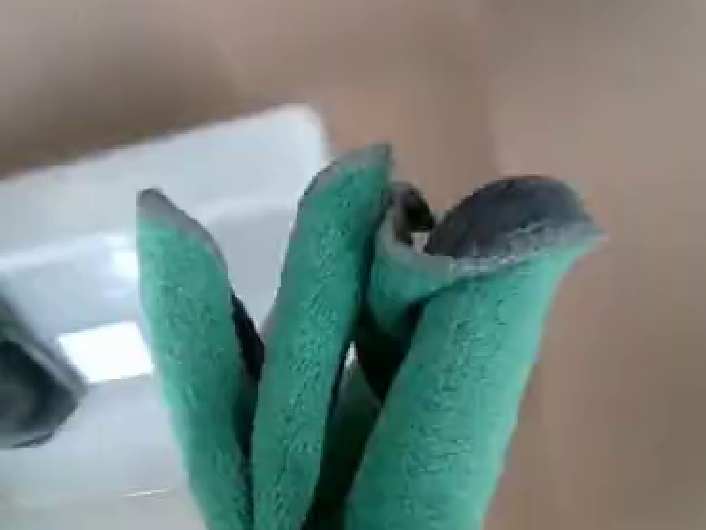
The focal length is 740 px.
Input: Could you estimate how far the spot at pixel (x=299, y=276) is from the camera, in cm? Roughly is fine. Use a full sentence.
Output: The z-distance from the camera to the spot at pixel (x=299, y=276) is 15 centimetres.
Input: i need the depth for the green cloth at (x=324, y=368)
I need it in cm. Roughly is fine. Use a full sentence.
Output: The green cloth at (x=324, y=368) is at a depth of 14 centimetres.
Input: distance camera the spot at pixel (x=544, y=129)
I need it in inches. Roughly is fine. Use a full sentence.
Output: Seen from the camera, the spot at pixel (x=544, y=129) lies at a depth of 13 inches.
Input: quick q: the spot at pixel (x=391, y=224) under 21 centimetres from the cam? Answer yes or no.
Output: yes
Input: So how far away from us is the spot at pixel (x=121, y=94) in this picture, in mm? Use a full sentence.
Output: The camera sees the spot at pixel (x=121, y=94) at a depth of 319 millimetres.
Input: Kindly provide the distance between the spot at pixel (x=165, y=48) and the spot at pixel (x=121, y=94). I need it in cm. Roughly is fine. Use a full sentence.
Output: A straight line from the spot at pixel (x=165, y=48) to the spot at pixel (x=121, y=94) would be 3 centimetres long.
